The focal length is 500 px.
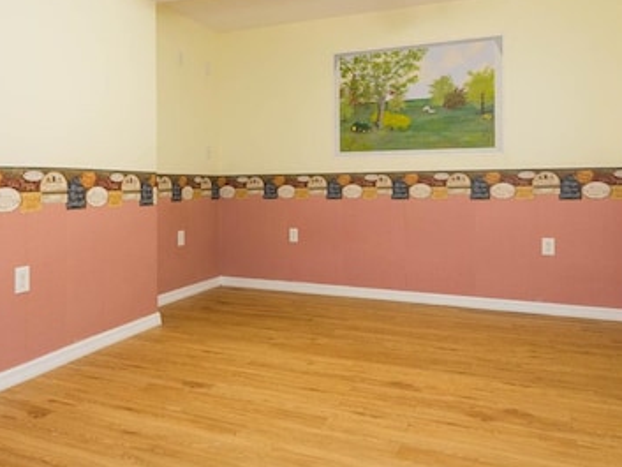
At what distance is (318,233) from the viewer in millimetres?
4289

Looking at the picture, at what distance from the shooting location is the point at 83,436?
75.5 inches

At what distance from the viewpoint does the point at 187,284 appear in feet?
13.7

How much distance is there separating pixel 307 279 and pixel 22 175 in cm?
256

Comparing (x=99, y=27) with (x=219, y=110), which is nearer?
(x=99, y=27)

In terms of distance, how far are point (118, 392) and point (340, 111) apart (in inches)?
109

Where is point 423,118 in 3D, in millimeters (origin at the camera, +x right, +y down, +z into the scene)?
(871, -905, 3868)

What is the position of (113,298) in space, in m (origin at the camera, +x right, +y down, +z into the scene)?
(-1.20, 0.39, 2.97)

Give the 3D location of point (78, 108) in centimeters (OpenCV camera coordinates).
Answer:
(-129, -69, 261)

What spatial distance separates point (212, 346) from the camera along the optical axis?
298 cm

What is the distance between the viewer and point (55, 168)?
250 centimetres

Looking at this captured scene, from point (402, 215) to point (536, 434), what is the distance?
220cm

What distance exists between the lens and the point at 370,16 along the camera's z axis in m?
3.93

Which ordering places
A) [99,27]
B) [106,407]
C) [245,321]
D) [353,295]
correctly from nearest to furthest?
[106,407]
[99,27]
[245,321]
[353,295]

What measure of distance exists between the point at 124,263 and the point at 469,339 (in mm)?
2160

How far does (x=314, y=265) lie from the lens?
4.33 m

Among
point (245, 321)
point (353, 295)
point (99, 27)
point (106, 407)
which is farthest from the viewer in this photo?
point (353, 295)

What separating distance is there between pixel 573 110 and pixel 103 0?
323cm

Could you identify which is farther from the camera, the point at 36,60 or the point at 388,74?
the point at 388,74

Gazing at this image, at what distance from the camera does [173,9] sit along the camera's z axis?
148 inches

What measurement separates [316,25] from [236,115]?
3.50ft

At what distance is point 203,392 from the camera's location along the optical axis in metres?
2.34

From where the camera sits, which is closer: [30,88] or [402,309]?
[30,88]
